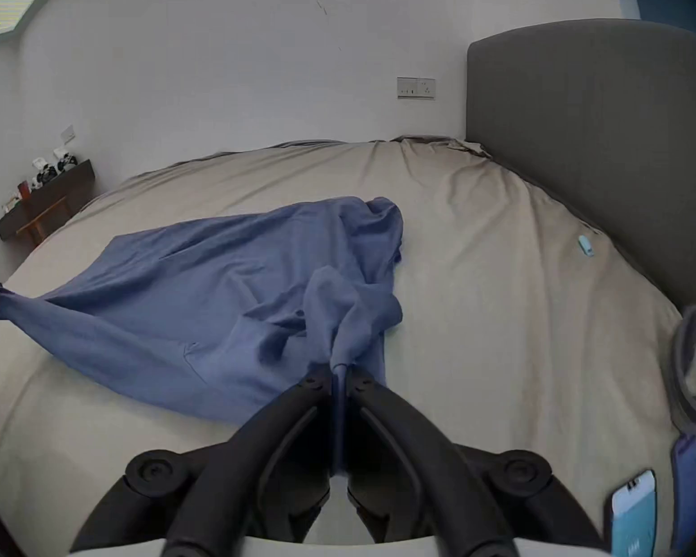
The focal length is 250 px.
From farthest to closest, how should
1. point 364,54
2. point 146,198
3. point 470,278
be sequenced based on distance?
point 364,54 → point 146,198 → point 470,278

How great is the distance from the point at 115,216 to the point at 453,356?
3.318 ft

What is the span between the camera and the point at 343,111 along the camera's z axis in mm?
989

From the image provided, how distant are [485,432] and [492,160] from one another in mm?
967

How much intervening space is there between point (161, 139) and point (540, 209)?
164.1cm

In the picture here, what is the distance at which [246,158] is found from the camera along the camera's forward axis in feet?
3.096

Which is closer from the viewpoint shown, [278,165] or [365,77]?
[278,165]

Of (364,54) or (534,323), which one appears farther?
(364,54)

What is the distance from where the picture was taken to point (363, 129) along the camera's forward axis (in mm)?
1049

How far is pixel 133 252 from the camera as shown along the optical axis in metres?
0.371

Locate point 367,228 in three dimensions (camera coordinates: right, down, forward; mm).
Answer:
(28, -73, 363)

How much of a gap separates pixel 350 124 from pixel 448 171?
608 mm

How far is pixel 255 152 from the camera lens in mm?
1029

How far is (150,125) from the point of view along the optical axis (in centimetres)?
92.1

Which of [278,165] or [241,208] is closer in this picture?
[241,208]

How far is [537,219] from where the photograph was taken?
0.430 m

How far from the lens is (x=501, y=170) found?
689mm

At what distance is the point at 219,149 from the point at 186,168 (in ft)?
0.671

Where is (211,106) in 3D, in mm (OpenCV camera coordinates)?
(-648, -817, 918)

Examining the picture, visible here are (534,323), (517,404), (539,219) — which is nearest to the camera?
(517,404)

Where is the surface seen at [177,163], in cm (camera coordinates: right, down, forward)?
(-91.1, -60.4, 107.2)

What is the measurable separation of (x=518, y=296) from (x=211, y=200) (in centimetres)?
68.6

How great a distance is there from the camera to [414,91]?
92.4 cm
